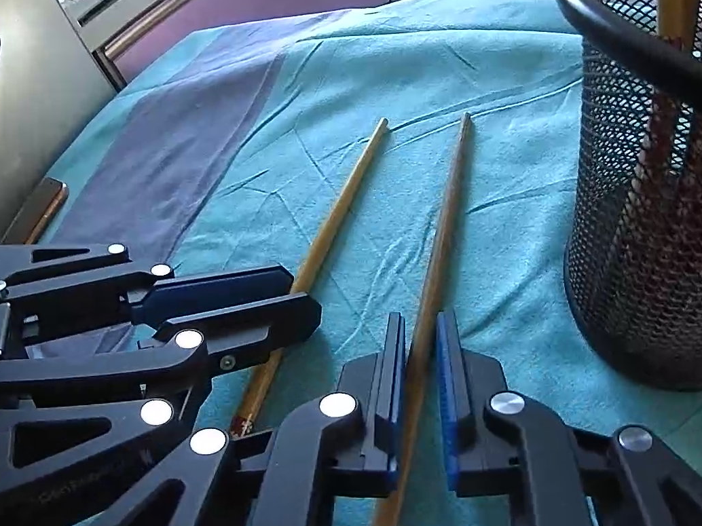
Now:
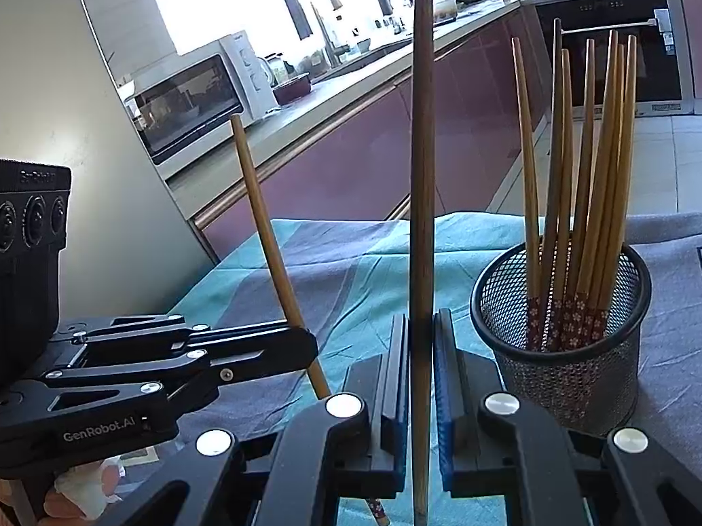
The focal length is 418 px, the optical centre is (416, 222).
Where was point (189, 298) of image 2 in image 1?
[79, 139]
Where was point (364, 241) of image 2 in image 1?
[302, 33]
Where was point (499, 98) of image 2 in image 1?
out of view
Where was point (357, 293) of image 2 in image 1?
[281, 95]
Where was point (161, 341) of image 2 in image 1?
moved
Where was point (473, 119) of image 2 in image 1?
out of view
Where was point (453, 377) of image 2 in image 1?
on the gripper
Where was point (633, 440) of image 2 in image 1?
on the gripper
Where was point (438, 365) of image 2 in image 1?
on the gripper
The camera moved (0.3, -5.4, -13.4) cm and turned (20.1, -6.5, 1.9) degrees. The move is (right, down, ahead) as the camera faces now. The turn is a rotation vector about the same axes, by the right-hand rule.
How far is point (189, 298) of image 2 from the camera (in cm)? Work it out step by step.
Match in image 1: (79, 139)
Lens distortion: too large to triangulate
Depth by eye ≈ 47.8 cm
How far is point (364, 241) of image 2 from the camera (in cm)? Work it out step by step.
Match in image 1: (302, 33)
Lens distortion: too large to triangulate
Depth by eye ≈ 45.8 cm
